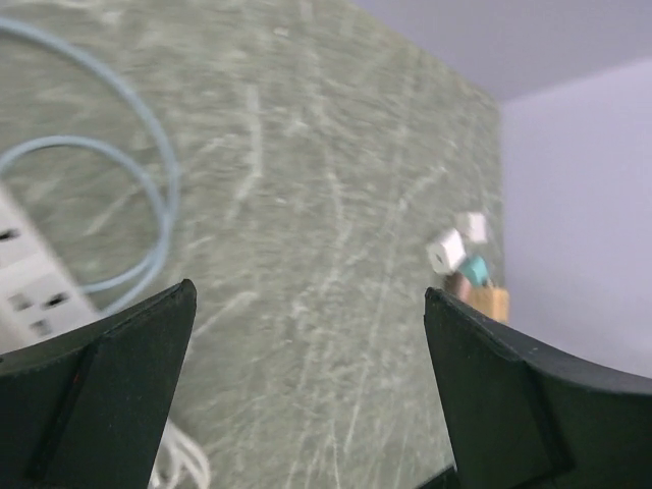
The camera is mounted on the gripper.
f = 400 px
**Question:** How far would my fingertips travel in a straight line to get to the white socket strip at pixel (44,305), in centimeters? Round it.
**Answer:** 20 centimeters

